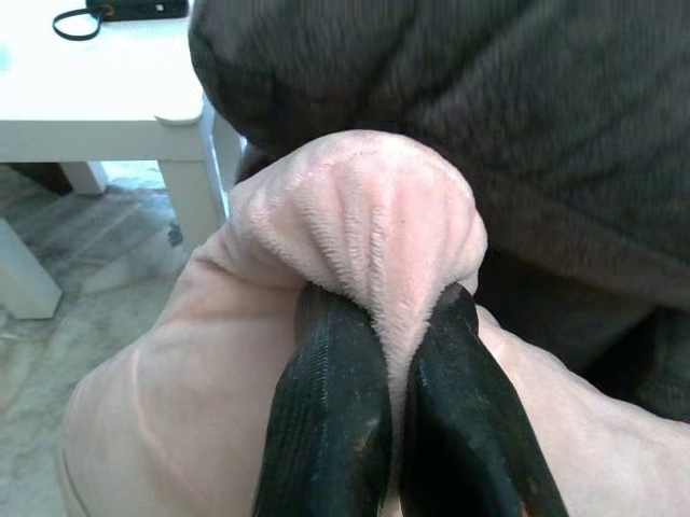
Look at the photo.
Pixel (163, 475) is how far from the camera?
11.5 centimetres
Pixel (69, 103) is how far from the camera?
41.1 centimetres
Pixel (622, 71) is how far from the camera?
9.8 centimetres
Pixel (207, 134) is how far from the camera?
44.0 centimetres
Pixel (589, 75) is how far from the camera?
9.8 centimetres
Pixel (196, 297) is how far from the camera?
12.8 centimetres
